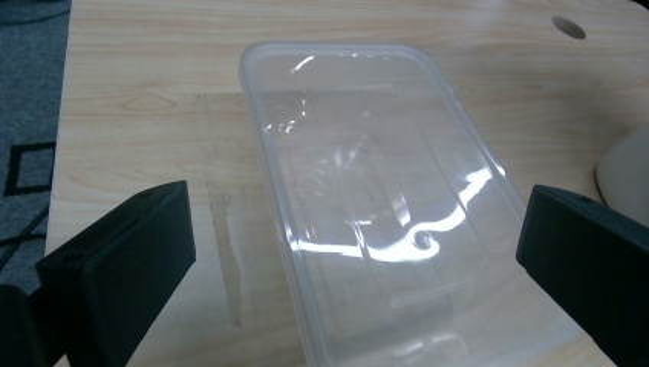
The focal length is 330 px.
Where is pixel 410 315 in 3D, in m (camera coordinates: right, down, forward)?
(0.047, 0.073, 0.182)

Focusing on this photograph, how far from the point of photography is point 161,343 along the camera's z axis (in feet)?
0.49

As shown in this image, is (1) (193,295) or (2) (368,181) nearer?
(1) (193,295)

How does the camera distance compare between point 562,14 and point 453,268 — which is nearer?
point 453,268

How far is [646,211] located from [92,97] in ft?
1.26

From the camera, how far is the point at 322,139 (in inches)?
9.14

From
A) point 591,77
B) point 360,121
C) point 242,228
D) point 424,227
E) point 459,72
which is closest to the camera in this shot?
point 242,228

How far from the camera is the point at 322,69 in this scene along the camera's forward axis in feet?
0.89

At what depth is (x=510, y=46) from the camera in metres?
0.37

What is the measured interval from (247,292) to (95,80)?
17.1 cm

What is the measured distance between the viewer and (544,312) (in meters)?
0.20

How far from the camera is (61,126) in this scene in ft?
0.63

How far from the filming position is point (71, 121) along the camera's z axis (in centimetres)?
19.5

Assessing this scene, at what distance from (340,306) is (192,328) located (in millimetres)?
74

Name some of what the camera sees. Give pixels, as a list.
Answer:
- clear plastic container (368,222)

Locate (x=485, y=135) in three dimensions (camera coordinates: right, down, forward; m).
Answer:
(0.135, -0.041, 0.277)

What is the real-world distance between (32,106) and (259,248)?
1053 millimetres

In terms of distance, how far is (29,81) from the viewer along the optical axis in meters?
0.92
